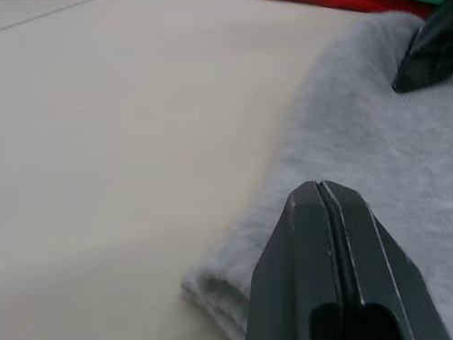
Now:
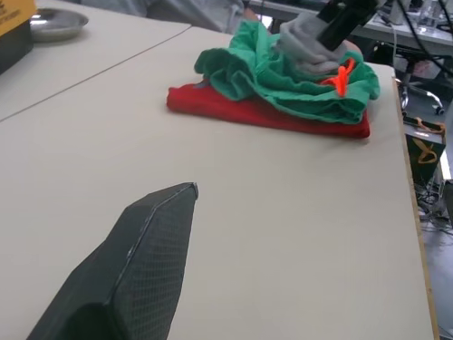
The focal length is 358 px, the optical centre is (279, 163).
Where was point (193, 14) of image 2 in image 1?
out of view
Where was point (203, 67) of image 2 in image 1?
out of view
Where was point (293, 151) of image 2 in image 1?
hidden
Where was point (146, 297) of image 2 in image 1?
on the gripper
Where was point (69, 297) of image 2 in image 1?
on the gripper
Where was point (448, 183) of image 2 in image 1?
on the gripper
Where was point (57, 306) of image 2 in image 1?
on the gripper
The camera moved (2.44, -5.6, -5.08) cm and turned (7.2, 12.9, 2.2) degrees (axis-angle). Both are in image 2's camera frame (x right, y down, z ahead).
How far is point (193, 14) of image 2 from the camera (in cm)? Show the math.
In image 1: out of view, so can't triangulate
Depth ≈ 89.7 cm
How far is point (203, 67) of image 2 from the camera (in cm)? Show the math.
In image 1: out of view, so can't triangulate
Depth ≈ 43.2 cm
